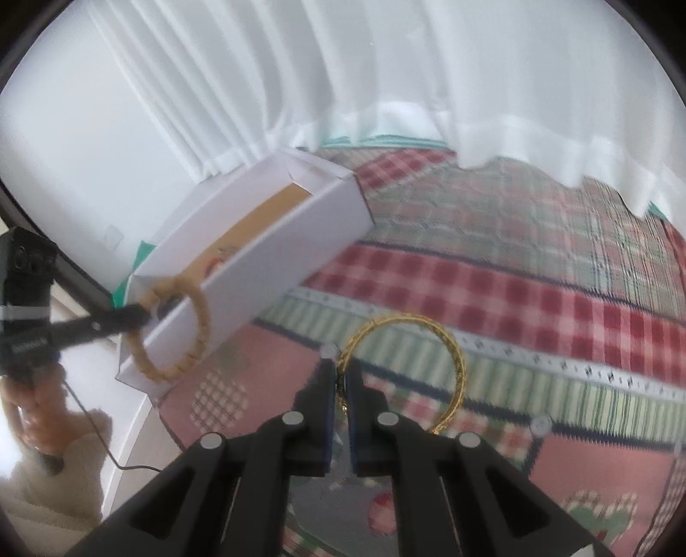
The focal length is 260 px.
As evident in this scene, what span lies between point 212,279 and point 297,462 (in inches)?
11.50

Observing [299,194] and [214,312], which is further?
[299,194]

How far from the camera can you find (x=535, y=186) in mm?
310

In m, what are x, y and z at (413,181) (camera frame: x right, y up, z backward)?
(0.133, 0.203, -0.419)

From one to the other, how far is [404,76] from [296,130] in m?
0.345

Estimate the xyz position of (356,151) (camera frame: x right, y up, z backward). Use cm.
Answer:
(4.2, 34.6, -55.9)

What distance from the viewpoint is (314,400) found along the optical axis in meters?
0.085

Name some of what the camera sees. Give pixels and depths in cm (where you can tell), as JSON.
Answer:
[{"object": "gold bangle", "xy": [455, 356]}, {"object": "patchwork cloth", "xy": [515, 309], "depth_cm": 24.0}, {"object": "bead bracelet", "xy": [189, 330]}]

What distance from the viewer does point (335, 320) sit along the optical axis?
324 millimetres

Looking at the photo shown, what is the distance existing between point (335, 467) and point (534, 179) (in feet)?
1.651

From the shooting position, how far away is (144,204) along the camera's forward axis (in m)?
0.860

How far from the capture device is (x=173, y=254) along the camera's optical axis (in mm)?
524

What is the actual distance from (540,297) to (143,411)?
182.8 centimetres

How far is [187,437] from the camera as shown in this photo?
0.300m

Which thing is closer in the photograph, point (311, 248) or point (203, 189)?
point (311, 248)

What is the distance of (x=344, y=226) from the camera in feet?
1.181

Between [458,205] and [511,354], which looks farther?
[458,205]

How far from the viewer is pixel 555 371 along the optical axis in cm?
18.5
